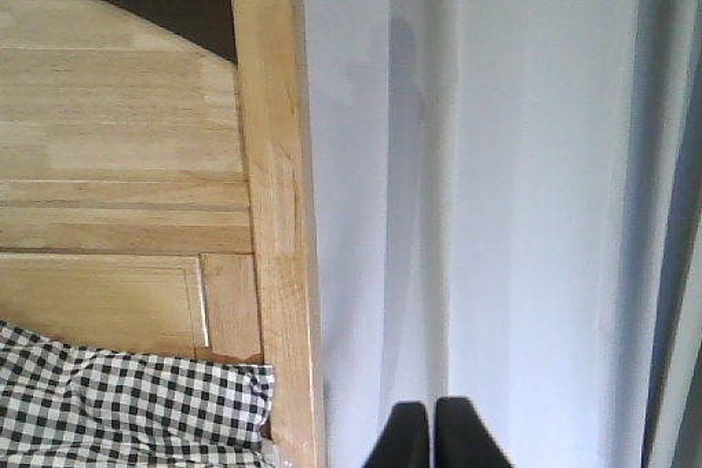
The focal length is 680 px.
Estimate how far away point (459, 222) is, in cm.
84.9
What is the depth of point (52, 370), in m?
0.804
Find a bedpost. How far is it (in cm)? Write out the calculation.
Location: (277, 251)
Edges: (254, 264), (315, 260)
Apparent size = sqrt((315 - 254)^2 + (264 - 260)^2) = 61 px
Physical size: about 7.0 cm
Depth = focal length * physical size / apparent size = 680 * 7.0 / 61 = 78.0 cm
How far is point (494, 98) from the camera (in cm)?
83.0
